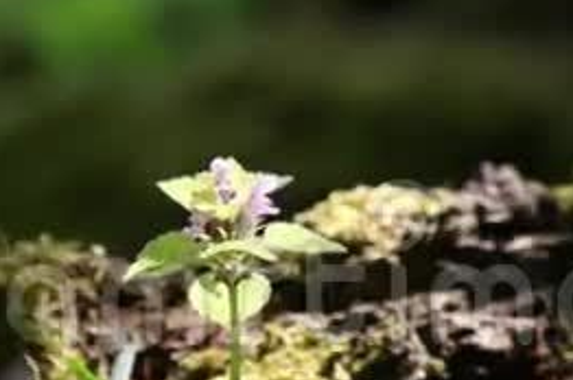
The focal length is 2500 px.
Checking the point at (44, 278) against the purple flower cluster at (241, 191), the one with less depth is the purple flower cluster at (241, 191).
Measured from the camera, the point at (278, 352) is 19.7 inches away.
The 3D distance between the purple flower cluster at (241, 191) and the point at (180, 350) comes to 3.9 inches.
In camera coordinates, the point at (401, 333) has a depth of 19.5 inches.
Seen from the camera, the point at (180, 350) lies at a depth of 19.9 inches.
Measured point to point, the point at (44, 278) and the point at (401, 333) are 2.9 inches apart.
